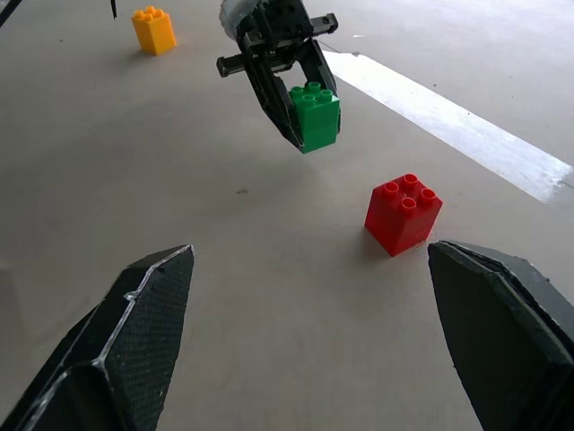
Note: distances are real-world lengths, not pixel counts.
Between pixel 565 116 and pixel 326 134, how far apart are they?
0.781 feet

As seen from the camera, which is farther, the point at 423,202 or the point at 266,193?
the point at 266,193

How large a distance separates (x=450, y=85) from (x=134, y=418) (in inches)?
15.78

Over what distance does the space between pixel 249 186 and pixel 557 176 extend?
0.238 m

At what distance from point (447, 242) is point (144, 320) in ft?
0.251

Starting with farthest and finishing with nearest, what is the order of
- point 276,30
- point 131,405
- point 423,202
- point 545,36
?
1. point 545,36
2. point 276,30
3. point 423,202
4. point 131,405

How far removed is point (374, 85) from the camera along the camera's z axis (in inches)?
14.40

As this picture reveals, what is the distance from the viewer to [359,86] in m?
0.365

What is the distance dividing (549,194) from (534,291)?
0.801ft

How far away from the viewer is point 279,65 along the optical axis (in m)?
0.282

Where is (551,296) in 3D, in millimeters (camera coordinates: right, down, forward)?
(50, 15, 64)

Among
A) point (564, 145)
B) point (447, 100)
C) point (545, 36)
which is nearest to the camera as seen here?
point (564, 145)

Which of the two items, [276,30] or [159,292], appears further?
[276,30]

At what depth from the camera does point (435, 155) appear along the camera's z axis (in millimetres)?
288

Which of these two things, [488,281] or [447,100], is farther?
[447,100]

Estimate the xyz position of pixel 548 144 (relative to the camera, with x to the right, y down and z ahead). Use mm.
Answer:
(227, -60, 296)

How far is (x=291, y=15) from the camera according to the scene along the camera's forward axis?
0.829ft

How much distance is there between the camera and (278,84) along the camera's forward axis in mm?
252

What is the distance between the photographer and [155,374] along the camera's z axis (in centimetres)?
7.3

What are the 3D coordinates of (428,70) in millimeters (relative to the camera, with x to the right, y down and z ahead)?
(161, -159, 386)

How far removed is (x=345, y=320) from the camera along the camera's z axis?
197 mm

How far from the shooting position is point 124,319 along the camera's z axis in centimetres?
6.3

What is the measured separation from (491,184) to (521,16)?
0.375 meters
